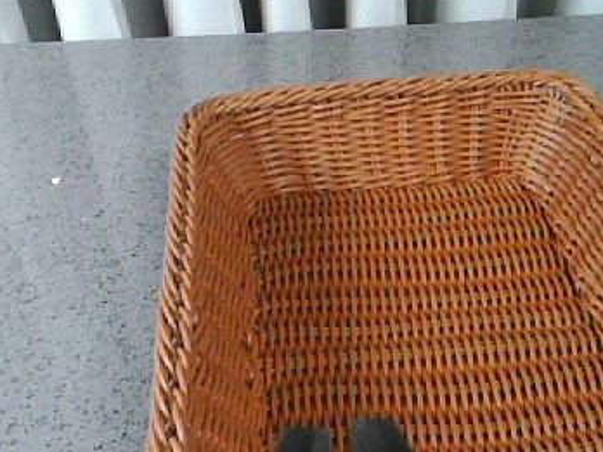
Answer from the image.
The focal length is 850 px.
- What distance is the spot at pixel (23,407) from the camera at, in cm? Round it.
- Roughly 41 centimeters from the viewpoint.
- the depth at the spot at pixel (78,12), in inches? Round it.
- Around 27 inches.
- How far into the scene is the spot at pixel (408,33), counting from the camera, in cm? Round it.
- 69 centimeters, roughly.
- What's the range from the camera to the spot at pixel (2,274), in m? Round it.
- About 0.49 meters.
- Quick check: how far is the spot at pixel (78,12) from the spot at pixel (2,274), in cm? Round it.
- Somewhere around 29 centimeters.
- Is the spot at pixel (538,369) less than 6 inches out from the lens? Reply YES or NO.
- NO
